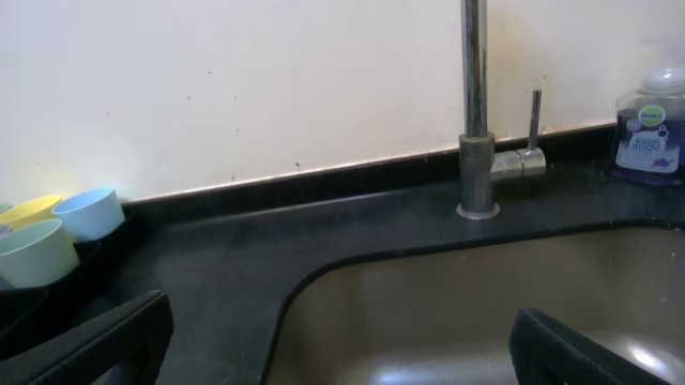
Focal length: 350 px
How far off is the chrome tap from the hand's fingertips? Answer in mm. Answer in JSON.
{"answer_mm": 345}
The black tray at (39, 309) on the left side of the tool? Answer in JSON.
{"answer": true}
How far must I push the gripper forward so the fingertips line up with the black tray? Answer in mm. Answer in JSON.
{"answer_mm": 181}
